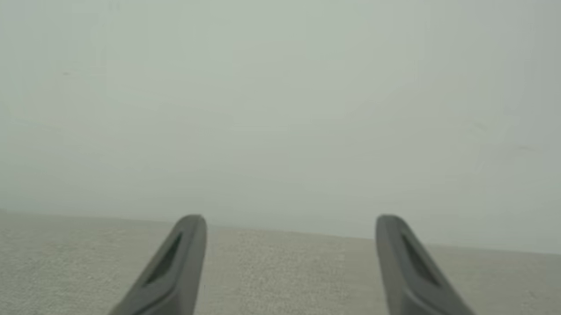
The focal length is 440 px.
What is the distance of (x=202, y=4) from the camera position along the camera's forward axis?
0.589 m

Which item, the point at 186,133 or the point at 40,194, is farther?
the point at 40,194

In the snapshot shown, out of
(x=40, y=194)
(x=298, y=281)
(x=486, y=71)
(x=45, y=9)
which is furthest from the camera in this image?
(x=40, y=194)

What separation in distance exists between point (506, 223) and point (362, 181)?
0.207 meters

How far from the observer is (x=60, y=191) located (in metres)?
0.729

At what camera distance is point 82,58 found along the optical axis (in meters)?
0.650

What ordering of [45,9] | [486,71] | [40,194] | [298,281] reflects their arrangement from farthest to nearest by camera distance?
[40,194]
[45,9]
[486,71]
[298,281]

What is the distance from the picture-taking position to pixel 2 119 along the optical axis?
2.341ft

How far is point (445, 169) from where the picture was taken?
1.898ft

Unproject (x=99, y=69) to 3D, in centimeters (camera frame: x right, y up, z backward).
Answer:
(-26.7, 12.8, -64.9)

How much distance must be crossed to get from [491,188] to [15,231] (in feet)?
1.982

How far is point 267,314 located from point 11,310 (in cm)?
21.1

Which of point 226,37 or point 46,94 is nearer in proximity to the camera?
point 226,37

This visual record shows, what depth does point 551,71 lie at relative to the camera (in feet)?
1.702

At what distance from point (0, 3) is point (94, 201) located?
1.065 feet

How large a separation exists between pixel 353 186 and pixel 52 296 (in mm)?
403

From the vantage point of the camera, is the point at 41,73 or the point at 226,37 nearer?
the point at 226,37

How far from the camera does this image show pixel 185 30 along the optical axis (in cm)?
60.4

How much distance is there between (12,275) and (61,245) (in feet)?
0.219

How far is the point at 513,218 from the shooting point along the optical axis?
57.5cm

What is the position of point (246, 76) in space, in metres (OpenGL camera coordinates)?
(-0.047, 0.109, -0.604)

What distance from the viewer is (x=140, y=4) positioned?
1.992 ft

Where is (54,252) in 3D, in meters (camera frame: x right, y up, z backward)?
(-0.235, -0.099, -0.438)
